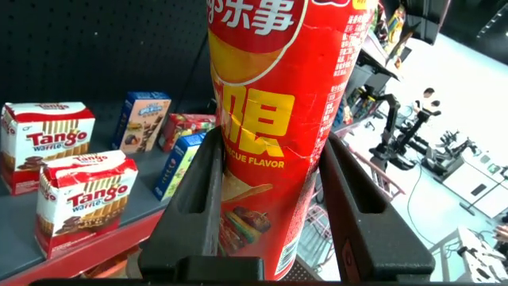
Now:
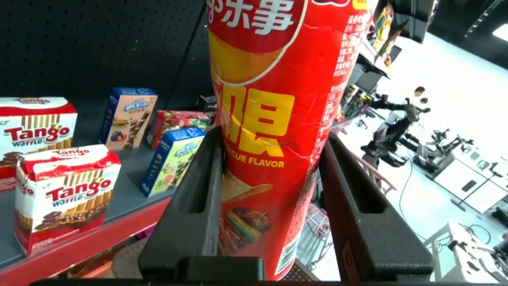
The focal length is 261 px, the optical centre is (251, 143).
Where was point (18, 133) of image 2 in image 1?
[39, 138]
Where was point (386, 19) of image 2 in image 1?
[397, 21]
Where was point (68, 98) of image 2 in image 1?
[85, 102]
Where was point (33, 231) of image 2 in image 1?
[54, 235]
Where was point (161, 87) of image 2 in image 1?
[173, 91]
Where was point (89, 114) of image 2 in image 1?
[103, 117]
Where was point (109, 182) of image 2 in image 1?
[125, 187]
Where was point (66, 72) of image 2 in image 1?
[82, 76]
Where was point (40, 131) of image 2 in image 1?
[59, 136]
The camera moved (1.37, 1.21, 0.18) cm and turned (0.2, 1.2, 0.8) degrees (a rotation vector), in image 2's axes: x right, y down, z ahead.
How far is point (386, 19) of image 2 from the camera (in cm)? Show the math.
Match in image 1: (397, 21)
Lens distortion: small
With the camera's turn undone = (397, 21) rotated by (-0.2, -1.2, -0.8) degrees = (388, 22)
Parallax in y = 22 - 19 = 3 px, too small to triangulate
Depth by eye ~ 130.9 cm
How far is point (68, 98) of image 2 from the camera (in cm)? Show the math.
Match in image 1: (85, 102)
Lens distortion: small
With the camera's turn undone = (85, 102) rotated by (-0.2, -1.2, -0.8) degrees = (77, 105)
Parallax in x = 77 - 68 = 9 px, too small to triangulate
Depth by eye ~ 53.5 cm
